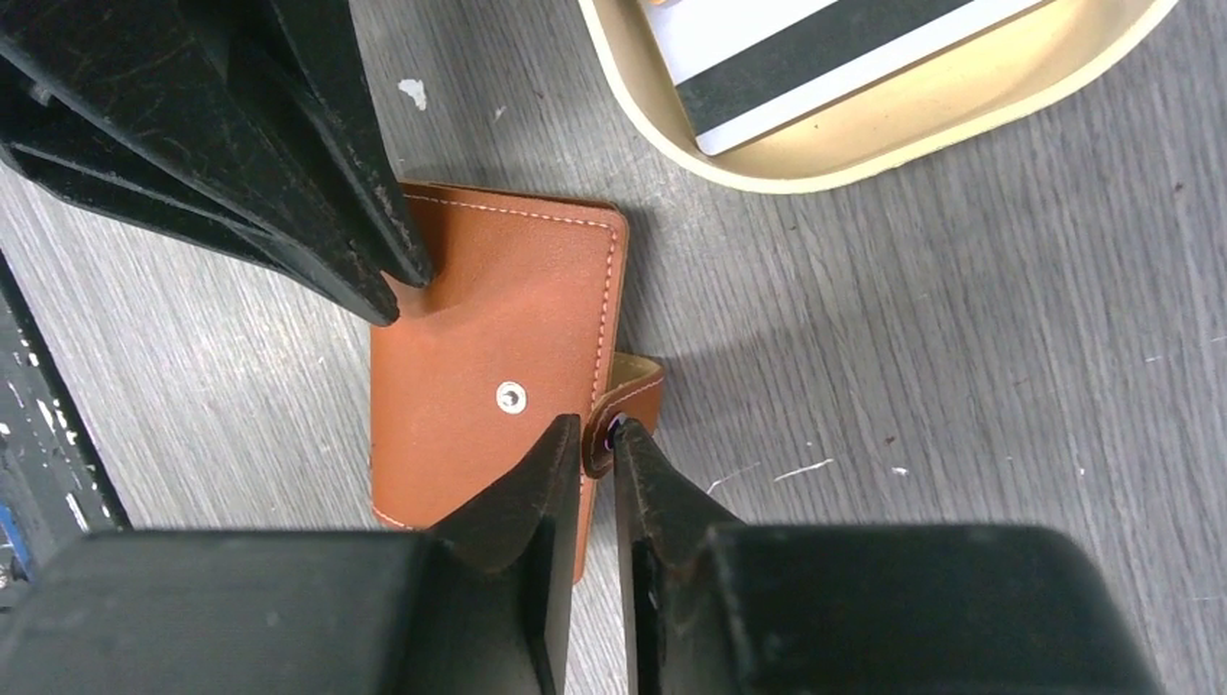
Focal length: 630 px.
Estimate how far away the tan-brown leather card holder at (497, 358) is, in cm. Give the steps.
True span ≈ 8.6 cm
Opposite edges: (372, 345), (659, 405)
Span in the image = √((659 − 372)² + (405 − 345)²) = 293 px
Depth = focal length × true span ÷ span in the image = 630 × 8.6 ÷ 293 = 18.5 cm
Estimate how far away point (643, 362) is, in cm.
17.4
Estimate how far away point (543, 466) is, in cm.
10.8
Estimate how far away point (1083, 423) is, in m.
0.151
